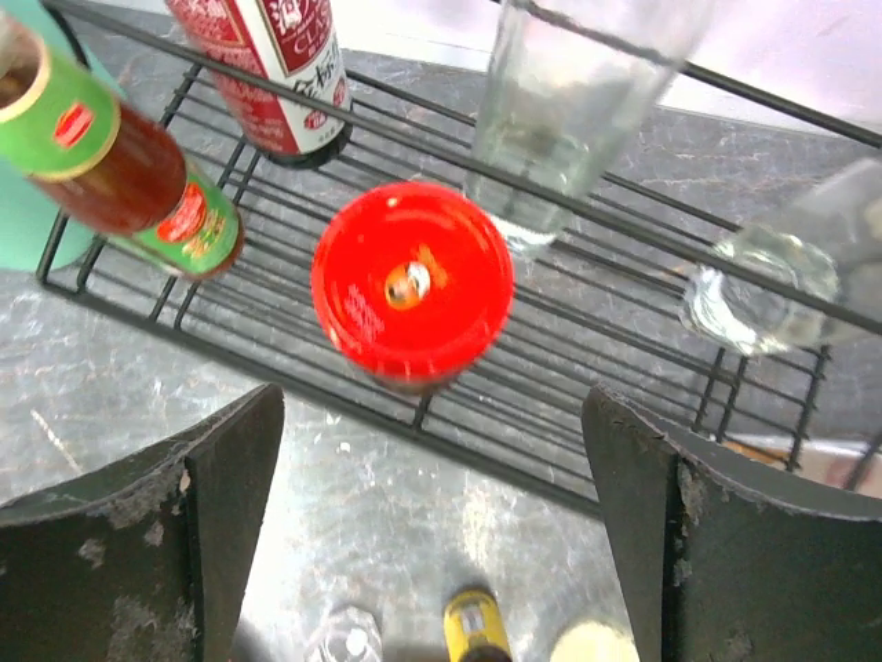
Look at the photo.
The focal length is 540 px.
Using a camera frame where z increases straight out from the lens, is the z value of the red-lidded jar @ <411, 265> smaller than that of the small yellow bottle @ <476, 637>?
yes
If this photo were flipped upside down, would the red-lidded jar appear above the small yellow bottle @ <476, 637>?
no
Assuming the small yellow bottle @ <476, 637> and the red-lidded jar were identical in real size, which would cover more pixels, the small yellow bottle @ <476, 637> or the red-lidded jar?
the red-lidded jar
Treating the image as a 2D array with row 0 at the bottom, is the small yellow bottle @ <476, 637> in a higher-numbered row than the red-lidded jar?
no
